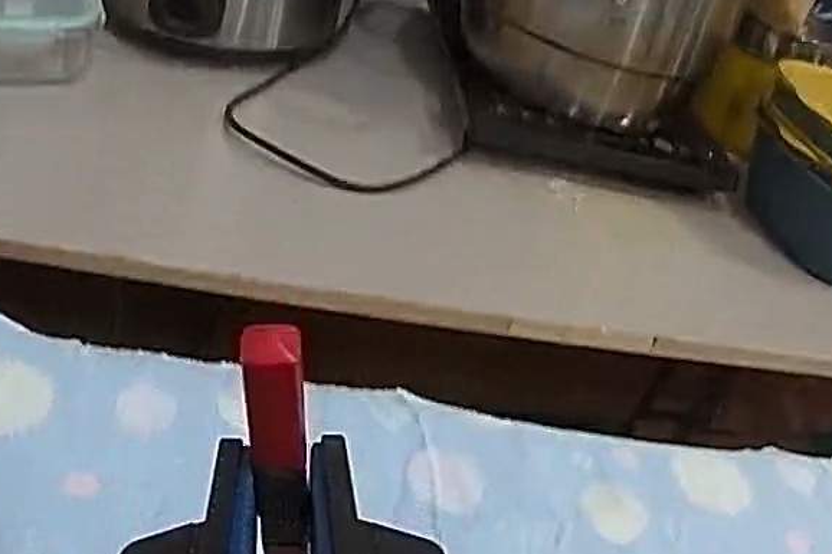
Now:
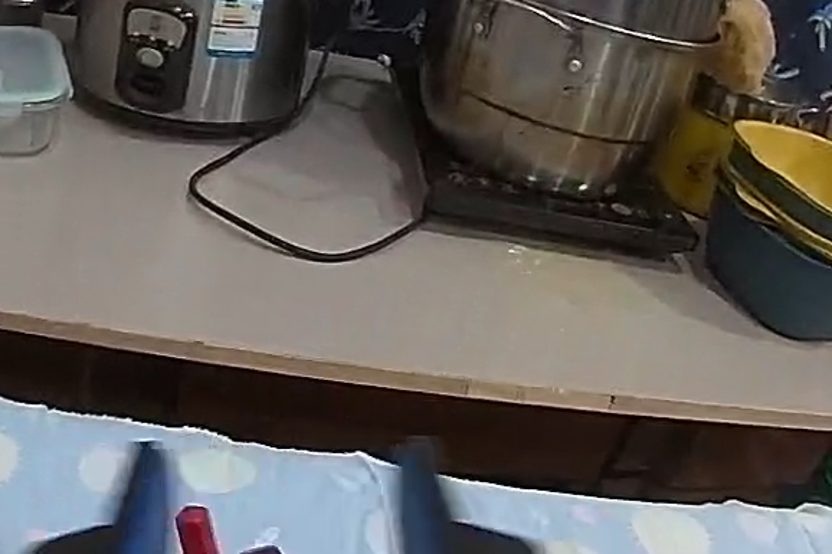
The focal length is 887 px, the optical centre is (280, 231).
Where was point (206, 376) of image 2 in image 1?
[243, 310]
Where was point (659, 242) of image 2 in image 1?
[701, 180]
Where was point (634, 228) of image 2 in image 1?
[676, 165]
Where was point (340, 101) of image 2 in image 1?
[375, 28]
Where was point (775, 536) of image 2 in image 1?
[813, 486]
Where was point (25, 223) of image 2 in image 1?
[57, 153]
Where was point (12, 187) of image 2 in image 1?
[43, 116]
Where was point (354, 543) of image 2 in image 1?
[398, 485]
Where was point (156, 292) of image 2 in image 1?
[193, 224]
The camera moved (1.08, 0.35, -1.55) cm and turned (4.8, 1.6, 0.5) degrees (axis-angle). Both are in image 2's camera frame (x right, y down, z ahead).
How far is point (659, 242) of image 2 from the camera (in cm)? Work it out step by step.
Same point in image 1: (701, 180)
Lens distortion: too large to triangulate
Depth ~ 79.9 cm
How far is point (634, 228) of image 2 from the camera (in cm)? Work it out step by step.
Same point in image 1: (676, 165)
Lens distortion: too large to triangulate
Depth ~ 79.2 cm
